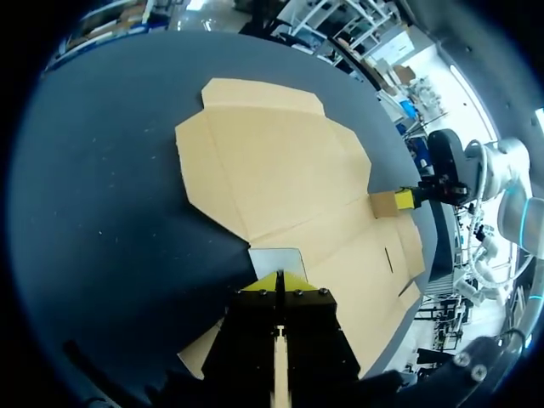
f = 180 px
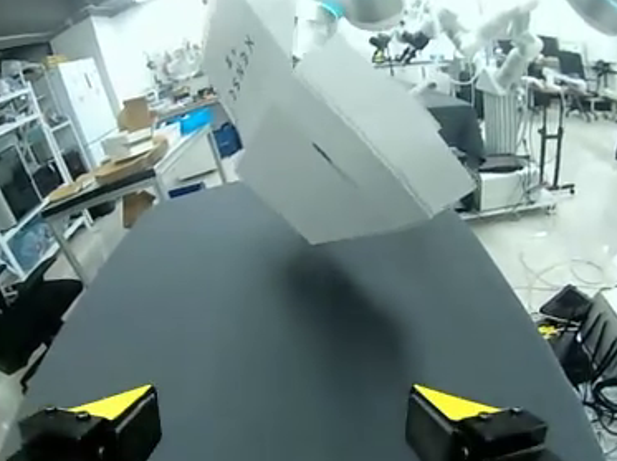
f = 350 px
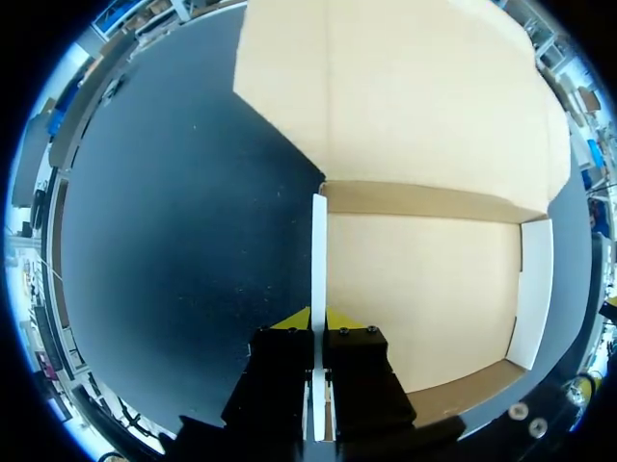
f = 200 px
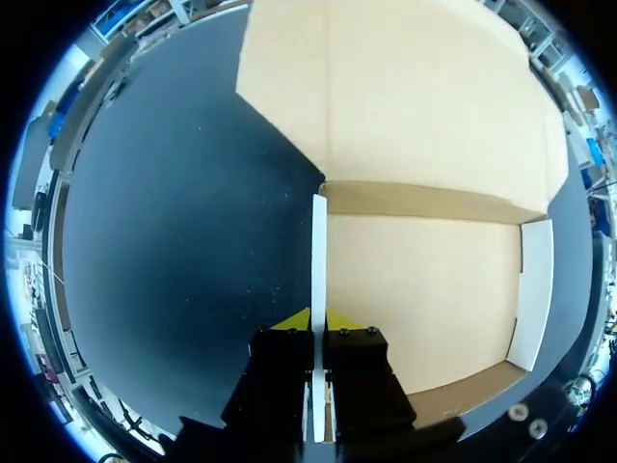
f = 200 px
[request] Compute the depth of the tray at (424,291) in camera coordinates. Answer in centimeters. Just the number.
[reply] 11.8
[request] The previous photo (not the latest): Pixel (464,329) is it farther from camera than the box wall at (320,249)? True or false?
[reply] true
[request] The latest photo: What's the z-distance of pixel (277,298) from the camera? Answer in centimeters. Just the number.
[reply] 12.4
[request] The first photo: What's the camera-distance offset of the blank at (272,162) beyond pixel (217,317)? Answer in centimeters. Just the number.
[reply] 6.3
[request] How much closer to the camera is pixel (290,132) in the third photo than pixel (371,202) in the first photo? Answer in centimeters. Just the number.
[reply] 10.6
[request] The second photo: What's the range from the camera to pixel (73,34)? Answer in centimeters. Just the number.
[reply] 315.5
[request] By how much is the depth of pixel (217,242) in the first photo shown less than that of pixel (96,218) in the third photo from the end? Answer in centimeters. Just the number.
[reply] 319.2
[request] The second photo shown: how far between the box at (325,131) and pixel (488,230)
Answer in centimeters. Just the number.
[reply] 179.3
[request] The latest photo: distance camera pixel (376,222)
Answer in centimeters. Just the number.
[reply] 12.3
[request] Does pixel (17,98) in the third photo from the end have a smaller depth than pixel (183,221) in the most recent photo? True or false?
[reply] false
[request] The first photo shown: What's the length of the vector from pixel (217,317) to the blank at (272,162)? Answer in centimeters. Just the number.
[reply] 14.1
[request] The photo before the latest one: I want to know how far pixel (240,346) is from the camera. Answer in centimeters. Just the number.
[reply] 12.0
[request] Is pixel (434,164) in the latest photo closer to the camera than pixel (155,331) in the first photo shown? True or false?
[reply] false
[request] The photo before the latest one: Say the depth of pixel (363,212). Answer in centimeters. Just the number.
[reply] 12.2
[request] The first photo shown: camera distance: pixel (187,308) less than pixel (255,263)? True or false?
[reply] true
